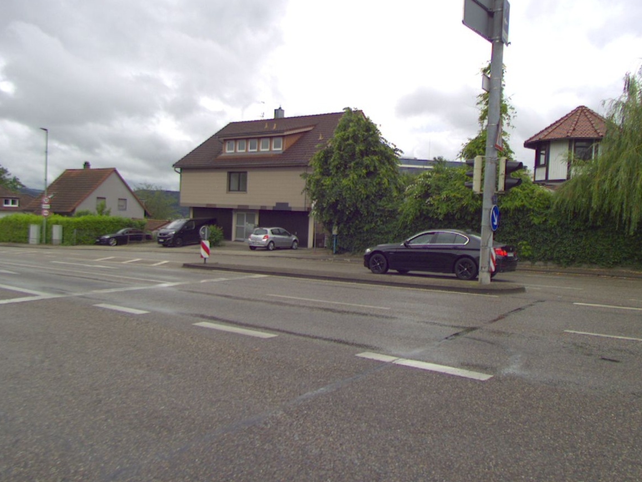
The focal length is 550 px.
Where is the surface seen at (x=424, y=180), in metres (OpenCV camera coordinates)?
(4.90, -2.75, 26.07)

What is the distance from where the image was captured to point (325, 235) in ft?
124

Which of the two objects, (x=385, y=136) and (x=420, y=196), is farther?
(x=385, y=136)

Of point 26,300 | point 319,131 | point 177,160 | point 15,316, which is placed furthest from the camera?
point 177,160

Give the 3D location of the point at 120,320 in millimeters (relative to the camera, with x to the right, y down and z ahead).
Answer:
(-3070, 1173, 8437)

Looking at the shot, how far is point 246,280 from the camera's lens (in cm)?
1430

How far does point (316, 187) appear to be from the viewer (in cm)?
2909

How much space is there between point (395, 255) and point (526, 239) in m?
9.82

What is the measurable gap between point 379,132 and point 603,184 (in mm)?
12914

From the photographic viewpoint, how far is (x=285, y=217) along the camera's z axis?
4011cm

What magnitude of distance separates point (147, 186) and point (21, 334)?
2988 inches

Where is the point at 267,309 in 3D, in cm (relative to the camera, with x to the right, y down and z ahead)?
(-92, 114, 954)

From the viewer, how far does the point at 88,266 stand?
19.1 meters

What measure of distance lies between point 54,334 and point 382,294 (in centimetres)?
629

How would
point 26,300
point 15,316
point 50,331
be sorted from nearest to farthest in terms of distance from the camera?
point 50,331, point 15,316, point 26,300

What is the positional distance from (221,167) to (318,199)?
47.0ft

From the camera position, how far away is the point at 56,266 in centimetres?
1875

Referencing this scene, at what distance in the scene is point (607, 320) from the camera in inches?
342

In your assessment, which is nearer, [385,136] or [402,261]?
[402,261]

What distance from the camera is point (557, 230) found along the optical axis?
23.5 meters

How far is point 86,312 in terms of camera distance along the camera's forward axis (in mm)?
9284

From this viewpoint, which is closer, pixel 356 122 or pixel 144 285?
pixel 144 285

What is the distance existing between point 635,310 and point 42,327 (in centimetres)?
966
